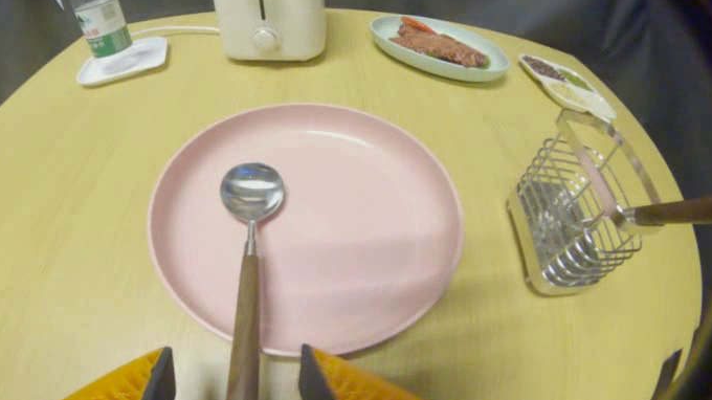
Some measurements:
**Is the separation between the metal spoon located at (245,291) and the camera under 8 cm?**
no

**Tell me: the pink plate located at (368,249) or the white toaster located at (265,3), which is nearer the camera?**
pink plate

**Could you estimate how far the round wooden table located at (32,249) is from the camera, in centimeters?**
17.4

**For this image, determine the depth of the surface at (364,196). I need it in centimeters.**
25.5

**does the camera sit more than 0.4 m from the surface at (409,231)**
no

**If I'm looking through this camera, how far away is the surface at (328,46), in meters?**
0.452

